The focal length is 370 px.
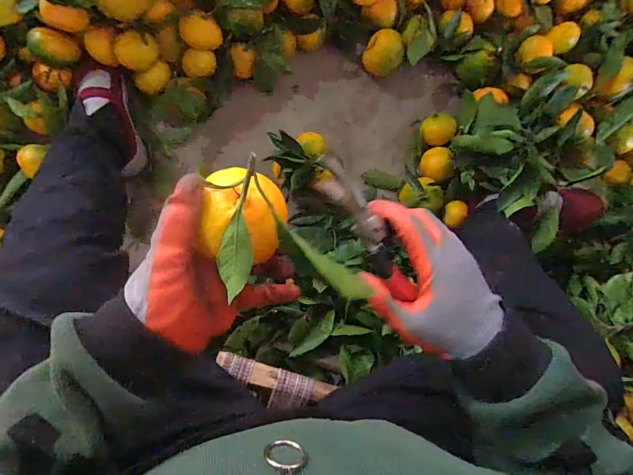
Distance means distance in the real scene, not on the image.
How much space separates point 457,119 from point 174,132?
52.1 centimetres

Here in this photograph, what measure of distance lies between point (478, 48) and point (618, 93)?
10.51 inches

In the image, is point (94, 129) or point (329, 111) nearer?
point (94, 129)

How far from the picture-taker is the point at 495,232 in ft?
2.001

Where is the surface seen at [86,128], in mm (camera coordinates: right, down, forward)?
(-342, -162, 551)

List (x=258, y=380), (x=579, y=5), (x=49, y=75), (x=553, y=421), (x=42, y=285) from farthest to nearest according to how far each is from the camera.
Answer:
(x=579, y=5)
(x=49, y=75)
(x=258, y=380)
(x=42, y=285)
(x=553, y=421)

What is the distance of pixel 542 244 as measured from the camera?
64.5 cm

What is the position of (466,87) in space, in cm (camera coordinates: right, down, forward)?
(29.2, -29.2, 72.4)

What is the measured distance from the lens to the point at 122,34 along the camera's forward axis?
600 millimetres

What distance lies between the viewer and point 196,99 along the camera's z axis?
26.11 inches

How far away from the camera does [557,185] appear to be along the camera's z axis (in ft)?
2.164

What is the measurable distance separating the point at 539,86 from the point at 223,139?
0.596m

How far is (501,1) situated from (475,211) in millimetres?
398

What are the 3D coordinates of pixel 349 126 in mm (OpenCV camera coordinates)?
(65, -222, 742)

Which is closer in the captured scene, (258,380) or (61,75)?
(258,380)

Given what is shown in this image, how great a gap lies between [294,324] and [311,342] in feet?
0.162

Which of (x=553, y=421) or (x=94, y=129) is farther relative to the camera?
(x=94, y=129)

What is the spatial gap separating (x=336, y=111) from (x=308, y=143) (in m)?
0.118

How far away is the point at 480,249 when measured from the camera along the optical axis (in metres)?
0.633

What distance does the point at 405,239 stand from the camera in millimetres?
283

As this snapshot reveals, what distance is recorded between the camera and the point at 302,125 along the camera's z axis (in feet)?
2.377

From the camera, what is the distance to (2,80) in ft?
2.008

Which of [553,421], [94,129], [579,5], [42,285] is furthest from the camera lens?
[579,5]
